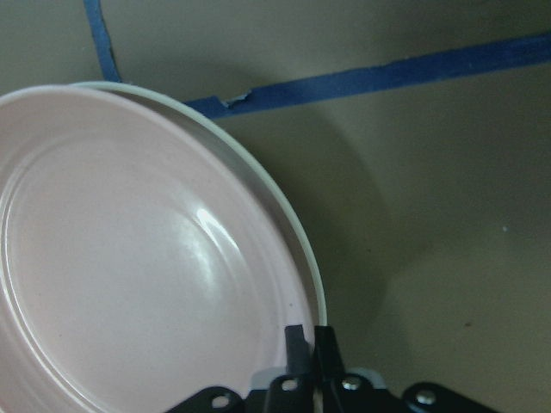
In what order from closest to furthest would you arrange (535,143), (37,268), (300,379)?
(300,379) < (535,143) < (37,268)

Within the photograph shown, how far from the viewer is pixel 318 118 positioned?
167 mm

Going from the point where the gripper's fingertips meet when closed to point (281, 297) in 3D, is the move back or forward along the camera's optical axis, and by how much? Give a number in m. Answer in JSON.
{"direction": "forward", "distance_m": 0.020}

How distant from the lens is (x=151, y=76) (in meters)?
0.187

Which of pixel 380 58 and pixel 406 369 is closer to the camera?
pixel 380 58

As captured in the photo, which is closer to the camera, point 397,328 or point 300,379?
point 300,379

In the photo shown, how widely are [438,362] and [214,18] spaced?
0.182 m

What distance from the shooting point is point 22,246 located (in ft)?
0.742

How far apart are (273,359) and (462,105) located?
13.8 centimetres

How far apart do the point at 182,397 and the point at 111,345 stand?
0.050 m

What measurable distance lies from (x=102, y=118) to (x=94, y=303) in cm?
10.8

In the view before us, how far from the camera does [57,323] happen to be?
0.767ft

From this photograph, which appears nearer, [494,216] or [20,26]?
[494,216]

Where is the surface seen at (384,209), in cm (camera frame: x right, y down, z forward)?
(4.5, 0.1, 16.9)

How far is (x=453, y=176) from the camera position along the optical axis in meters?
0.156

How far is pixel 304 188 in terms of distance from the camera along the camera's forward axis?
178 mm

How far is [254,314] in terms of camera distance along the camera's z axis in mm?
193

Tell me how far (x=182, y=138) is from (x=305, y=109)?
54mm

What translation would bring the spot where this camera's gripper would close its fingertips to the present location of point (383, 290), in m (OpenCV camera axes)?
(0.036, -0.020, 0.021)

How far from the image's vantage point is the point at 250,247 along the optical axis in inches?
7.23

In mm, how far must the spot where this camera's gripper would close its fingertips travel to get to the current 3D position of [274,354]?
35

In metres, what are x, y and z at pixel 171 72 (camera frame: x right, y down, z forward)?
(-0.049, -0.062, 0.183)

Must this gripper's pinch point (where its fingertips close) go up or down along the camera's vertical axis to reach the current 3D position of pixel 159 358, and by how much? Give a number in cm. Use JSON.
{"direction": "down", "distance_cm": 2.5}

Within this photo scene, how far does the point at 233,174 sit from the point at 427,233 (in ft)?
0.284

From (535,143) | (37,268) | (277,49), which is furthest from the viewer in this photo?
(37,268)

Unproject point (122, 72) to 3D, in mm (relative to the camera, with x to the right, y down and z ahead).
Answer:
(-74, -65, 192)

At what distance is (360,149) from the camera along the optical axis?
0.542 ft
